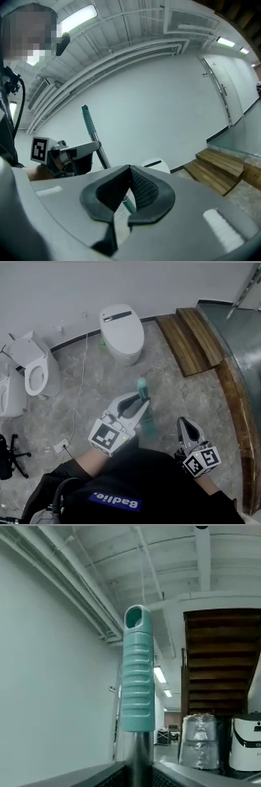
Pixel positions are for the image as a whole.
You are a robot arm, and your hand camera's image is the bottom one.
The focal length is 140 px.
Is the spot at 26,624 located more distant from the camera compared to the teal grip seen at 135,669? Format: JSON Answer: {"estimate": true}
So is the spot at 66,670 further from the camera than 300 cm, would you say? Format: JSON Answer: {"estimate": false}
